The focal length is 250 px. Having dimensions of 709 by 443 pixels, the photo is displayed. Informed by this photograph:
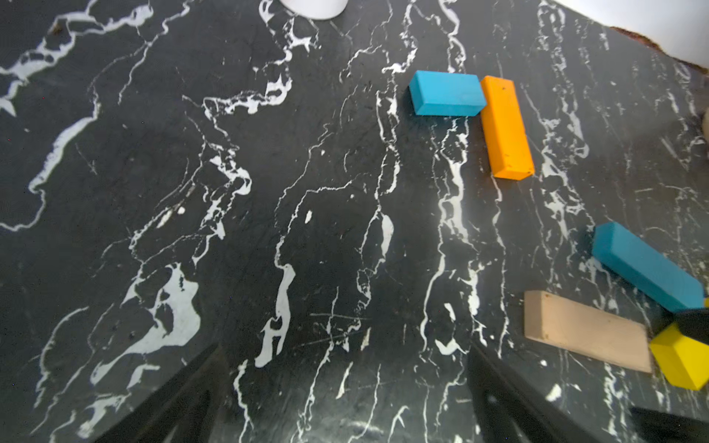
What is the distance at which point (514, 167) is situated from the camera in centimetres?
19.5

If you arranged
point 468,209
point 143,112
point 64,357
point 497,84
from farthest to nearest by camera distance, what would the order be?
point 497,84 → point 468,209 → point 143,112 → point 64,357

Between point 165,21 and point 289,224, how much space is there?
16.6 cm

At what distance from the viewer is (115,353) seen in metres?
0.120

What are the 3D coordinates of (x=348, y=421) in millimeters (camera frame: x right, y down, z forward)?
(1, 104, 134)

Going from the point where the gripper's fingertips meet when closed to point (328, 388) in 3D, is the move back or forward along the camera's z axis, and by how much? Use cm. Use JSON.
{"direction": "forward", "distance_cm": 4.1}

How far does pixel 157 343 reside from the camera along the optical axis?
125mm

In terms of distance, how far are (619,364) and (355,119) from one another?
24.4 centimetres

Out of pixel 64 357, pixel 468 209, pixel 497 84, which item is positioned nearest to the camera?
pixel 64 357

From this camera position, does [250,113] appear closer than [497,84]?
Yes

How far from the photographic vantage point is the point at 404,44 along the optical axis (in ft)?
0.745

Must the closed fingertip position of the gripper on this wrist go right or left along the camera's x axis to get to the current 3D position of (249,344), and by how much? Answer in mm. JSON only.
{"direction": "left", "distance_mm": 53}

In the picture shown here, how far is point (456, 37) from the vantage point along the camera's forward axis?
24.7 cm

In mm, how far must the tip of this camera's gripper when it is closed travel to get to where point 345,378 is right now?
57

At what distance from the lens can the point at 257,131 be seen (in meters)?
0.170

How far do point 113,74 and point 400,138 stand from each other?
0.197m

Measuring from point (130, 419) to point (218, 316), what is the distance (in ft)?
0.256

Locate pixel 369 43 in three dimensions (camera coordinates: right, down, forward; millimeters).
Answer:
(20, -141, 218)

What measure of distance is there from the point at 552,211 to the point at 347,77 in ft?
0.660

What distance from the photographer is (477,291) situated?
0.568 ft

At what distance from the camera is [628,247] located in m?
0.196

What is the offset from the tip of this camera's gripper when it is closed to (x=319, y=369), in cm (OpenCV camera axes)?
(-1.5, 3.0, 4.3)

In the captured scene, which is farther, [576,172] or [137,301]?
[576,172]

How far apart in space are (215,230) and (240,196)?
0.078 feet

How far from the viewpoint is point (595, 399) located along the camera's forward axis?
0.560ft

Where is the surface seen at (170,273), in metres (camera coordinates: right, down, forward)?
(-0.096, 0.029, 0.135)

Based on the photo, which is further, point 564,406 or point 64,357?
point 564,406
